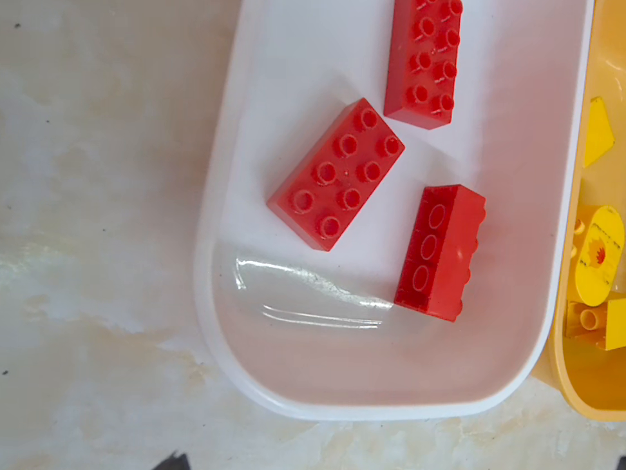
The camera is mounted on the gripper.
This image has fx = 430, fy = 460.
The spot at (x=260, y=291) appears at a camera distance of eight inches.
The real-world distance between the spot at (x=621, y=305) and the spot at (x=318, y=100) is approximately nine inches.
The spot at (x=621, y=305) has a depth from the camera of ten inches.
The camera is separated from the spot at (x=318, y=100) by nine inches.
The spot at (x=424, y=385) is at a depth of seven inches.
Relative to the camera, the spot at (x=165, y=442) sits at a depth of eight inches.
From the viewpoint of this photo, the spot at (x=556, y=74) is eight inches away.
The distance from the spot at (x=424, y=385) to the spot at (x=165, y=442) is four inches.
